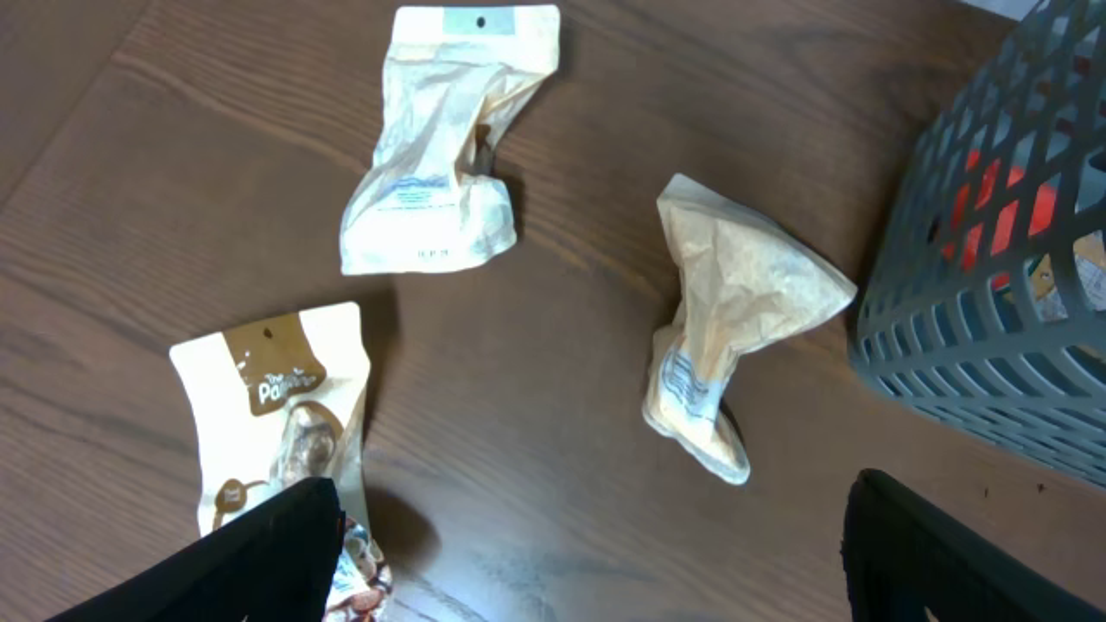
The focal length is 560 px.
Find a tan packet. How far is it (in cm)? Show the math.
Location: (273, 374)
Endpoints: (203, 488), (359, 461)
Size in pixels = √((359 − 203)² + (488 − 461)²) = 158 px
Physical size ≈ 11.1 cm
Depth = focal length × physical size / size in pixels = 560 × 11.1 / 158 = 39.3 cm
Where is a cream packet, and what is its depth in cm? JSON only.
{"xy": [427, 222], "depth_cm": 38.7}
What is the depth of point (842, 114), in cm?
45.6
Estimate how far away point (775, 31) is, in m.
0.474
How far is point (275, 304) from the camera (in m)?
0.424
